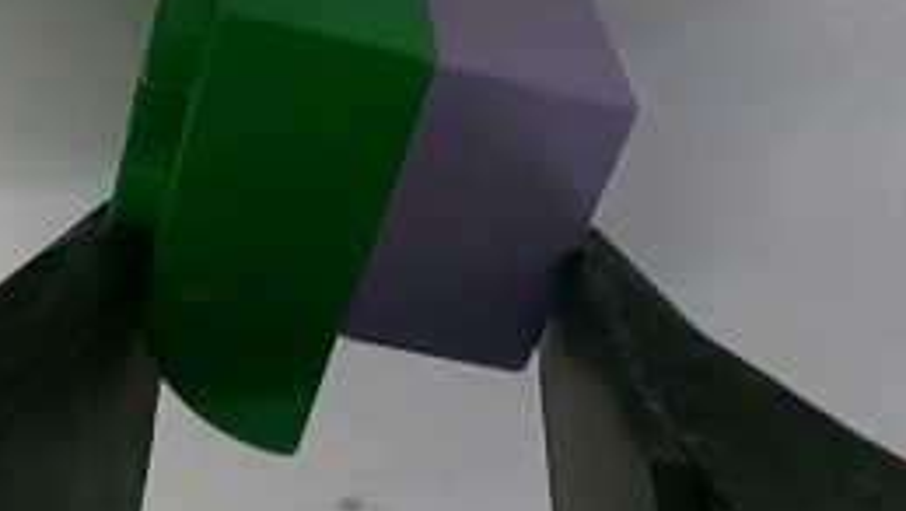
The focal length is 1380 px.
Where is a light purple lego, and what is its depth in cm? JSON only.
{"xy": [526, 113], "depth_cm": 12.0}
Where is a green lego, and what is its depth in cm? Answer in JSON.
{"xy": [292, 43], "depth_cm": 11.5}
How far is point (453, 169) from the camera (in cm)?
12.3
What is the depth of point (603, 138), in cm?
12.2
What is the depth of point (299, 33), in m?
0.115
